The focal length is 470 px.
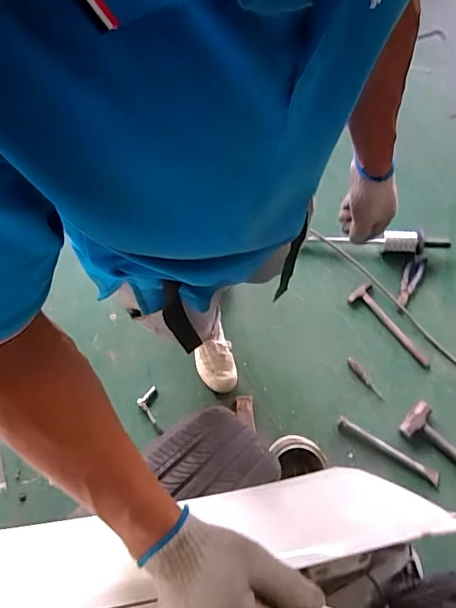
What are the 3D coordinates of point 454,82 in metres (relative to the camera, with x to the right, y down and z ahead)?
(0.828, -0.812, 1.708)

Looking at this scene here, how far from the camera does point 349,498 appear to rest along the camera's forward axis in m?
0.609

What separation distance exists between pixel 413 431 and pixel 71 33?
1.407 meters

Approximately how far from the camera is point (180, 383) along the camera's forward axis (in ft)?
4.601

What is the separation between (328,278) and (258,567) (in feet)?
3.989

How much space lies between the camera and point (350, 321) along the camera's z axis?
1465 mm

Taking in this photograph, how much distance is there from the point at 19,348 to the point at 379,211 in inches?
20.42

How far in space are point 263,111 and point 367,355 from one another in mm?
1270

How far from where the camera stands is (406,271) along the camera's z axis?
1488mm

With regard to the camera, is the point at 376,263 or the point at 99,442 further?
the point at 376,263

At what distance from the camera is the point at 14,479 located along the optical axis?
1320 mm

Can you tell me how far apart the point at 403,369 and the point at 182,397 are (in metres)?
0.678

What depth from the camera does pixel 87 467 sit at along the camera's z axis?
36.2cm

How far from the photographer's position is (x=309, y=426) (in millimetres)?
1371

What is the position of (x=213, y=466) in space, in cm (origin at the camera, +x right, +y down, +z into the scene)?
(-2.6, 27.8, 80.1)

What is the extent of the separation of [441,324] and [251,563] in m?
1.324

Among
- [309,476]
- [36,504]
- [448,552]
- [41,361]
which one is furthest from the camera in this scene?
[36,504]

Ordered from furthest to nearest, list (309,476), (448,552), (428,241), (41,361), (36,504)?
(428,241) > (36,504) > (448,552) > (309,476) > (41,361)

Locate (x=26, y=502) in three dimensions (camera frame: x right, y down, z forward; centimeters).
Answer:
(-57.0, 56.2, 132.1)

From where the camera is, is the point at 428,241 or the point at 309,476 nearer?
the point at 309,476

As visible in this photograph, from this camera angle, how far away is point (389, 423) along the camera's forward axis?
137.0cm

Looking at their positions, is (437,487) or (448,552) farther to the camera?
(437,487)

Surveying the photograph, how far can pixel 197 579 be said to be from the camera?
355 millimetres
